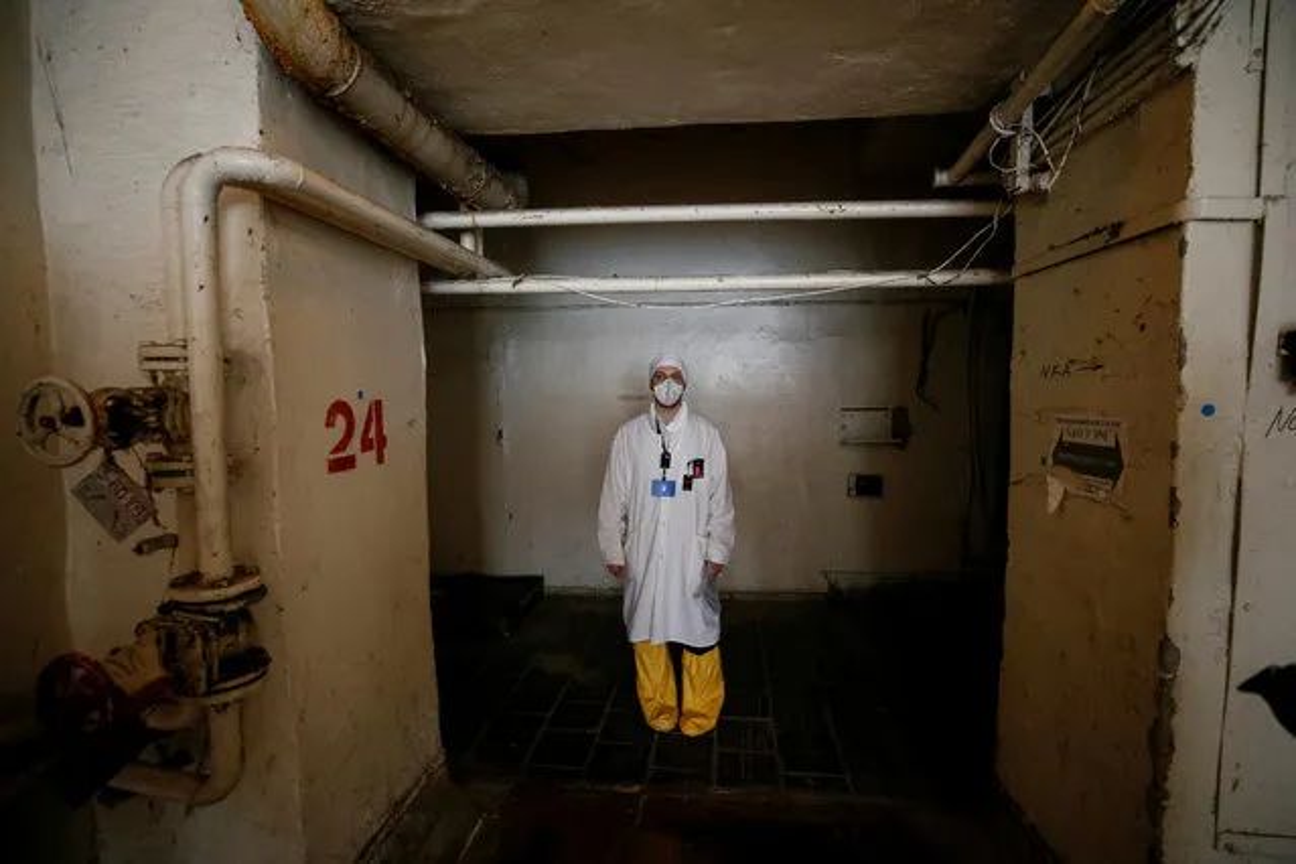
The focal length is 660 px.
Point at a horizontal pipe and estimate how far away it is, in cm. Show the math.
Pixel: (716, 282)
Edges: (424, 291), (1009, 278)
Span in the image = sqrt((1009 - 424)**2 + (291 - 278)**2) = 585 px
Real span ~ 281.2 cm
Depth = focal length * real span / span in the image = 660 * 281.2 / 585 = 317.3 cm
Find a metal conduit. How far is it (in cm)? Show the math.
Pixel: (718, 213)
Edges: (418, 218), (994, 205)
Span in the image = sqrt((994 - 418)**2 + (218 - 205)**2) = 576 px
Real span ~ 254.4 cm
Depth = focal length * real span / span in the image = 660 * 254.4 / 576 = 291.5 cm
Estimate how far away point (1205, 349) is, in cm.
198.4
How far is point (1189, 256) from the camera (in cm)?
197.6
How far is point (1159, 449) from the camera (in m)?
2.052
